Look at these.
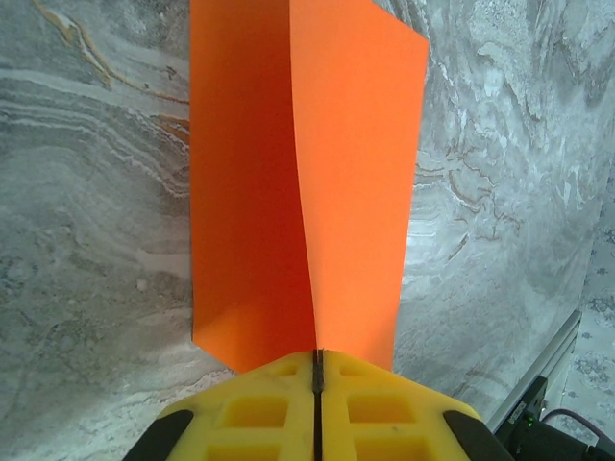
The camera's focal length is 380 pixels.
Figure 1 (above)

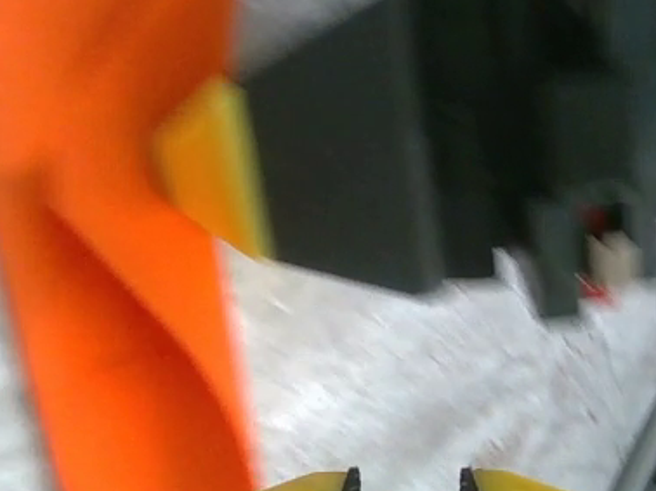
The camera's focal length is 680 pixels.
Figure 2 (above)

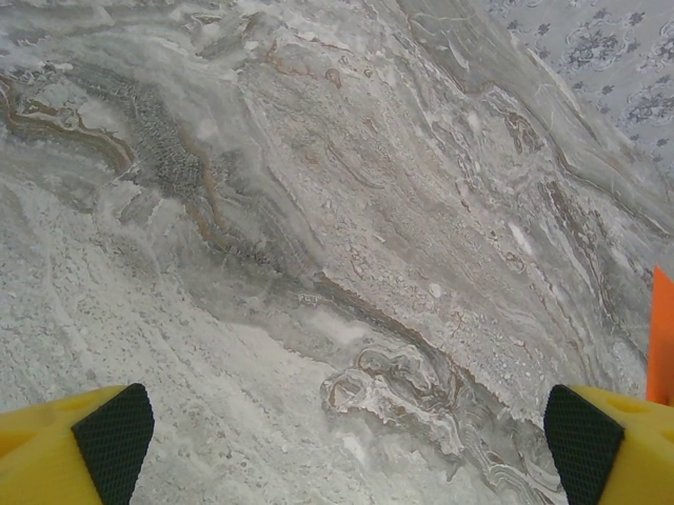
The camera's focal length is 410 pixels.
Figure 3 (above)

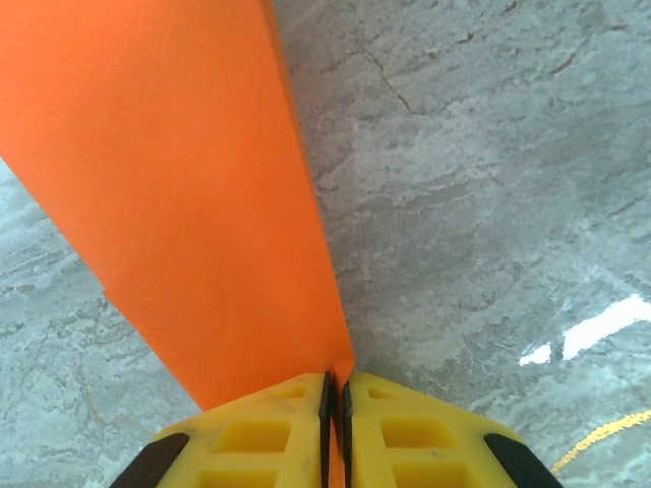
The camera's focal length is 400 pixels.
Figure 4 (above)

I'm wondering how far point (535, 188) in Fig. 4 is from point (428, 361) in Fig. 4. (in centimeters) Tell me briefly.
roughly 4.5 centimetres
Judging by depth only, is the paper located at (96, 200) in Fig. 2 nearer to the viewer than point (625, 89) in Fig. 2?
no
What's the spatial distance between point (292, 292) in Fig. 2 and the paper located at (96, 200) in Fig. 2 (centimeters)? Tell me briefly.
6.3 centimetres
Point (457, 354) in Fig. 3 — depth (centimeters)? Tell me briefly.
27.7 centimetres or so.
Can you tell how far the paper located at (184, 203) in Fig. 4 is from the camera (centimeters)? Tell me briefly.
9.9 centimetres or so.
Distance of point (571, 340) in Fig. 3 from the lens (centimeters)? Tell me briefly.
About 34.2 centimetres from the camera.
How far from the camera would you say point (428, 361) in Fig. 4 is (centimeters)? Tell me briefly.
It's roughly 9.1 centimetres from the lens.
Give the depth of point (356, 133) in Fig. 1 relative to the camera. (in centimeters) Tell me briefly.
I'd say 11.9 centimetres.
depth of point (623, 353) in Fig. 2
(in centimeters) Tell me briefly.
38.4 centimetres, roughly.
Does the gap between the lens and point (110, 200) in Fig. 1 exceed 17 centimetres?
no
